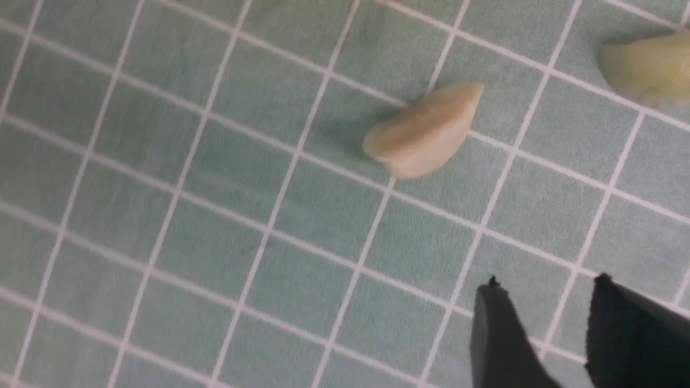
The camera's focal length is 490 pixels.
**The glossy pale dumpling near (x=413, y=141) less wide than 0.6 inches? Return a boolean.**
false

